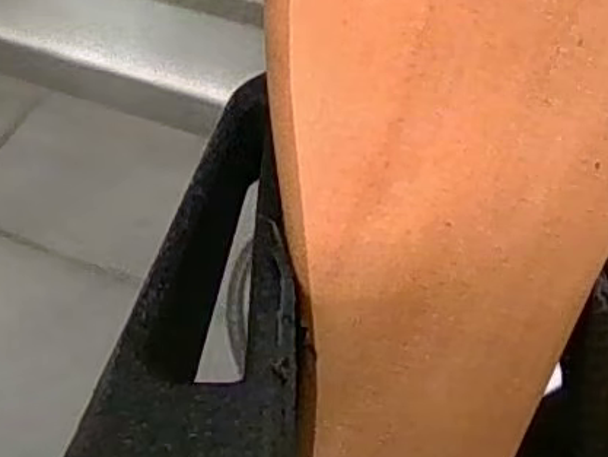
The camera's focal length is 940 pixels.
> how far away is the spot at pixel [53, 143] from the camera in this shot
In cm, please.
128.5
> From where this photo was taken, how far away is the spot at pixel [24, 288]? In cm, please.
115.2
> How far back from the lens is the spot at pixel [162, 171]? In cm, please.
124.3
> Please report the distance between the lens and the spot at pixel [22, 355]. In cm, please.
109.8
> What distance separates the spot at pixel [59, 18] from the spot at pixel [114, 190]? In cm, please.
24.0
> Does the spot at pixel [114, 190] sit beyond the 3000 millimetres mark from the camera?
no
